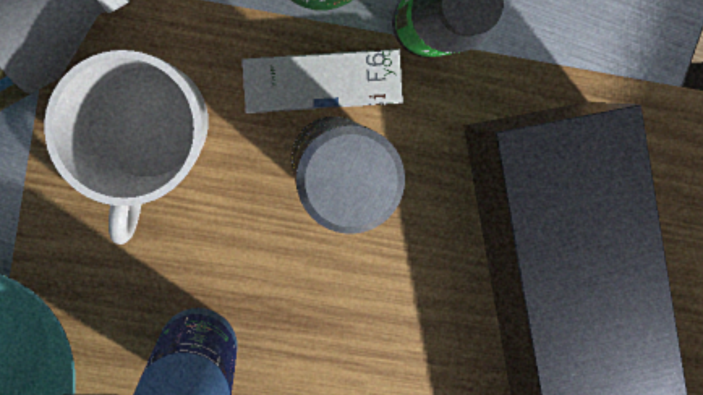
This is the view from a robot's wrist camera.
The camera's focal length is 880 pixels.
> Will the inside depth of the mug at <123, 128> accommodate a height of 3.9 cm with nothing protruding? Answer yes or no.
yes
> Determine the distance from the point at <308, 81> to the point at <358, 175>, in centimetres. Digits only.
11.6
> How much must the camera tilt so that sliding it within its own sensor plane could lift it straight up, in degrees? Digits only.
81
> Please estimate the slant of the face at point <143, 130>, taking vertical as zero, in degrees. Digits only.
90
